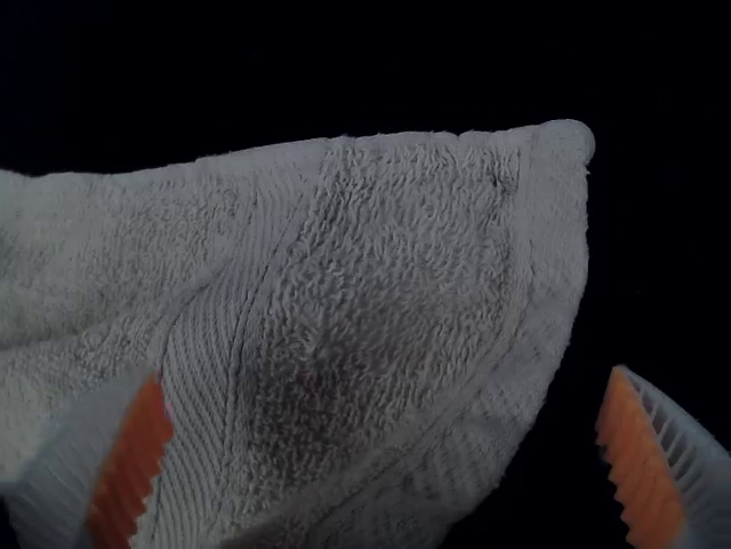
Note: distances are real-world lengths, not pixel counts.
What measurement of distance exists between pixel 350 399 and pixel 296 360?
1.5 centimetres

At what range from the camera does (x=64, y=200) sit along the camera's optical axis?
0.18m

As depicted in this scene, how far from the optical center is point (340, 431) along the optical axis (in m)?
0.13

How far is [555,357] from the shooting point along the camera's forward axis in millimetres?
120

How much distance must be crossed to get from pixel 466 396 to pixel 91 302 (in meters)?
0.11

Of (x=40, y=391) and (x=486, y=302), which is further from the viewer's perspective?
(x=40, y=391)

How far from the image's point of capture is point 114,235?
168 mm

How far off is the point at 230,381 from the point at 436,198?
0.203 ft

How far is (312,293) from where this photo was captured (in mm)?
139

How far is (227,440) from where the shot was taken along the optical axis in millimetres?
138

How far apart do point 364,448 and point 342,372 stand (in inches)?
0.67

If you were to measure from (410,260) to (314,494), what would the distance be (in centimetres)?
5.4

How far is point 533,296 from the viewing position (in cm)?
12.4

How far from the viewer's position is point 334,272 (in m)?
0.14

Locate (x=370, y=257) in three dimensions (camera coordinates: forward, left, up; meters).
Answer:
(0.137, 0.001, 0.006)

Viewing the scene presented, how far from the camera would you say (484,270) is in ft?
0.42

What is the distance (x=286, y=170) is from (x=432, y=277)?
0.05 metres

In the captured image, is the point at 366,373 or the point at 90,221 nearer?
the point at 366,373

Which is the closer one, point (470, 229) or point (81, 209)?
point (470, 229)

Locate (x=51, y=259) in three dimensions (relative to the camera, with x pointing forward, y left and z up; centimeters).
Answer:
(17.7, 10.2, 0.9)

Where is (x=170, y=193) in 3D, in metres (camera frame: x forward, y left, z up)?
(0.164, 0.056, 0.025)
